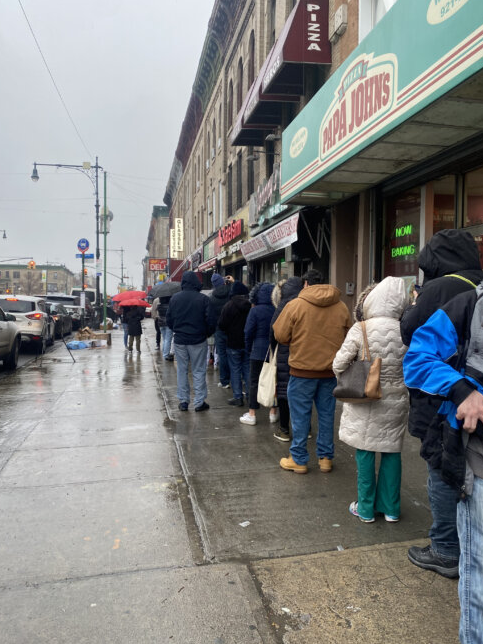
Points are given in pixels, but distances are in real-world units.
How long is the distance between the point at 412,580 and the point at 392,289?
1851mm

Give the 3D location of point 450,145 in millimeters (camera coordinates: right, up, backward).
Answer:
(2503, 2114, -5888)

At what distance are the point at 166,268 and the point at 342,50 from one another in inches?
1753

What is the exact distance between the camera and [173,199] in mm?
51898

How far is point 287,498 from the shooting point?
4.02m

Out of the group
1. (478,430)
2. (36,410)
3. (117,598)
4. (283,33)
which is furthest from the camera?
(283,33)

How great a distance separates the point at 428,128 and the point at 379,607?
4.70 m

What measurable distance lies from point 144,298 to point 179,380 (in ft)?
22.9

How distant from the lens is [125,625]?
8.08 ft

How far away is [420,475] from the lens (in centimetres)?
457

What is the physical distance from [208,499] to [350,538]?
3.96ft

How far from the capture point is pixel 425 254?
9.46 feet

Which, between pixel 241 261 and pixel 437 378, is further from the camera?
pixel 241 261

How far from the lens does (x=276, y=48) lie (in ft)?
33.2

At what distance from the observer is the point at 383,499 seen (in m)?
3.61

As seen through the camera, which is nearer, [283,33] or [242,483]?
[242,483]

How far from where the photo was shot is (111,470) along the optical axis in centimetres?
466

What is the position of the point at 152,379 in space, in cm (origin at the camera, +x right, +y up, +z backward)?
(-175, -113, -972)

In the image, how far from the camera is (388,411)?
352 centimetres

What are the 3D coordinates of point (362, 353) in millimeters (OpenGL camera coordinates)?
(870, -226, -3540)

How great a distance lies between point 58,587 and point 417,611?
1.97 m

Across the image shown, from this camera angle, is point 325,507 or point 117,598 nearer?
point 117,598

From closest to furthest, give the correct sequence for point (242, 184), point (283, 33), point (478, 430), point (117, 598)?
point (478, 430) < point (117, 598) < point (283, 33) < point (242, 184)
